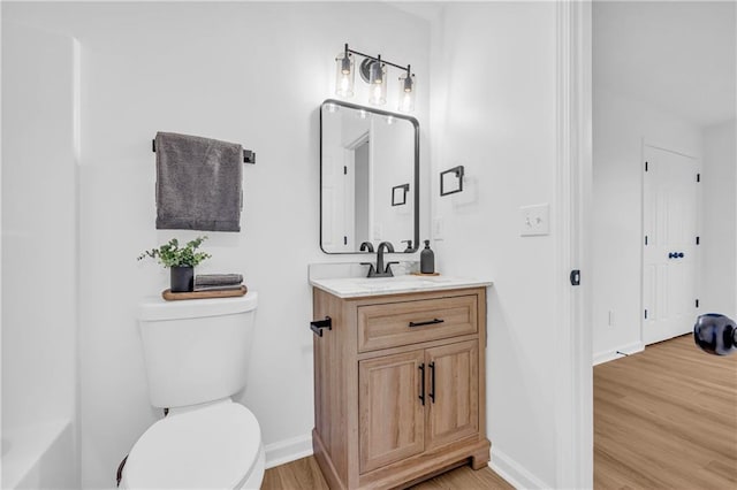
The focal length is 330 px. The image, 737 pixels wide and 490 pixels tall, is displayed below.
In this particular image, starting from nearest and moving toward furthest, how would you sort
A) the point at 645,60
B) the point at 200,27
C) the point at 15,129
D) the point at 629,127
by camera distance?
the point at 15,129, the point at 200,27, the point at 645,60, the point at 629,127

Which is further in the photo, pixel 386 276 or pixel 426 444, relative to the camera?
pixel 386 276

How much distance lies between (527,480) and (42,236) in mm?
2064

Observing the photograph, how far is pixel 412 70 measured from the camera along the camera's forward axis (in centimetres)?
194

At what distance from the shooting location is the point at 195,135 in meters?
1.43

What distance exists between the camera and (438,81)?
75.2 inches

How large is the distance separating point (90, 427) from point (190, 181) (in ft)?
3.39

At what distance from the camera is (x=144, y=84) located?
134 cm

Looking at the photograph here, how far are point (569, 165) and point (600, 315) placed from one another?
220 centimetres

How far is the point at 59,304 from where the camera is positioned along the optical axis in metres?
1.18

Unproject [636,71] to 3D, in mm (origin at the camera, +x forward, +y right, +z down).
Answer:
(2561, 2105, -1363)

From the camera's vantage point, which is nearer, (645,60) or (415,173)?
(415,173)

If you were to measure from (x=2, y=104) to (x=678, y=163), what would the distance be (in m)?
5.09

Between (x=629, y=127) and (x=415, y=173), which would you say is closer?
(x=415, y=173)

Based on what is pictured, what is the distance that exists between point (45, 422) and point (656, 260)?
14.8ft

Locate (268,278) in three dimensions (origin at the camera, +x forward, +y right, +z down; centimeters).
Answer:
(154, -47, 16)

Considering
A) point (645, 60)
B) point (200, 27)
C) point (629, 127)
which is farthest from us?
point (629, 127)

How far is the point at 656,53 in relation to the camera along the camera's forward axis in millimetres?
2322

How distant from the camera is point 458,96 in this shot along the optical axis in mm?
1745

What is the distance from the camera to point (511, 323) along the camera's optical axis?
1412mm

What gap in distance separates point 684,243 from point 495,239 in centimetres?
344

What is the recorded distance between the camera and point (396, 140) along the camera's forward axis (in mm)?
1858

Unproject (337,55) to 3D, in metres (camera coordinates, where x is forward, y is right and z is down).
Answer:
(1.72, -0.16, -1.00)
